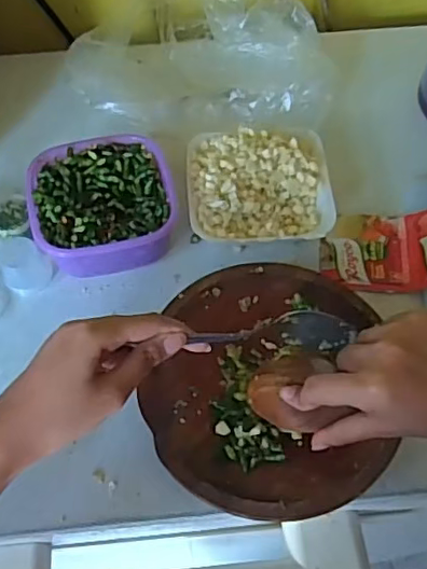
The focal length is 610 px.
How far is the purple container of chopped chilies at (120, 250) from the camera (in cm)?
52.9
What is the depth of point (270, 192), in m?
0.521
